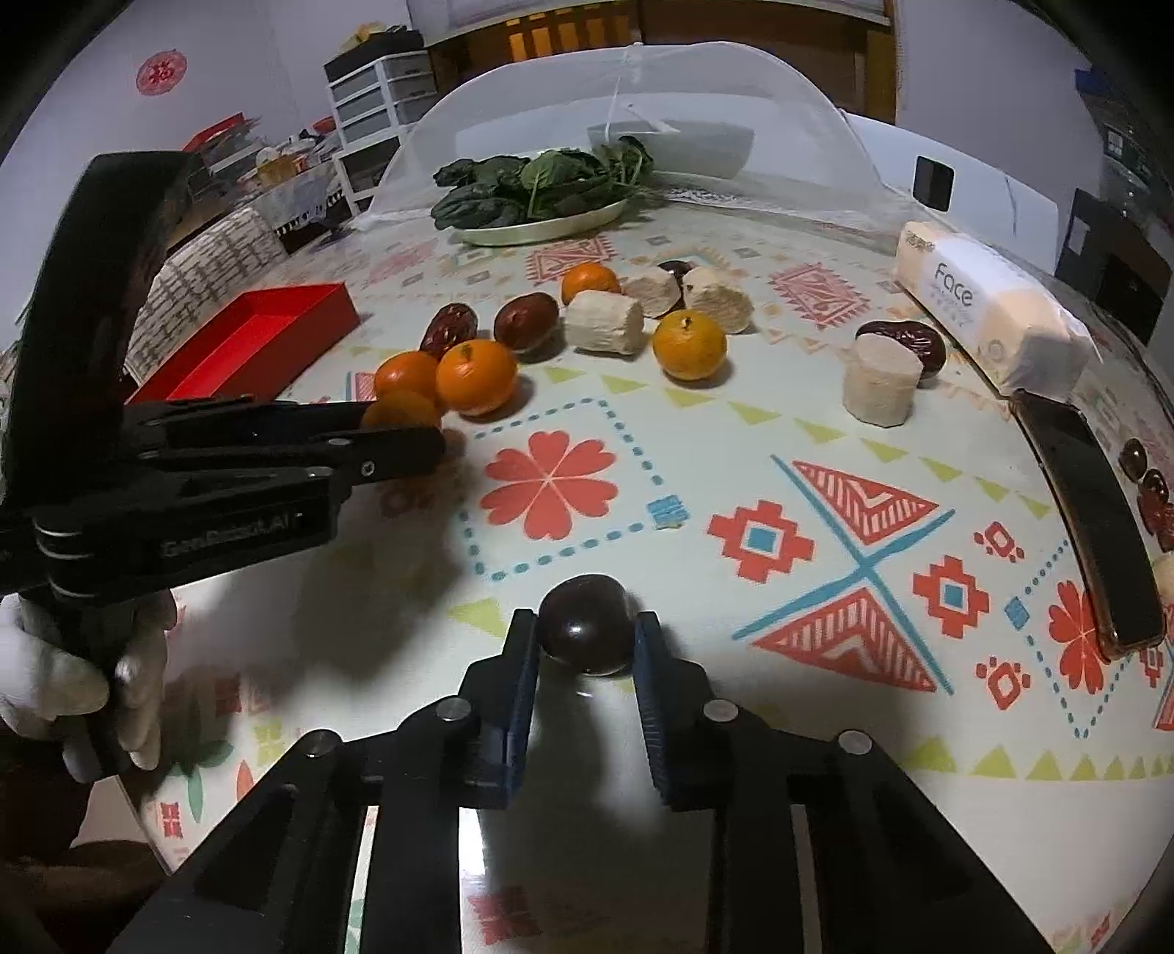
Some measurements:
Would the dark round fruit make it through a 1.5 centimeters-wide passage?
no
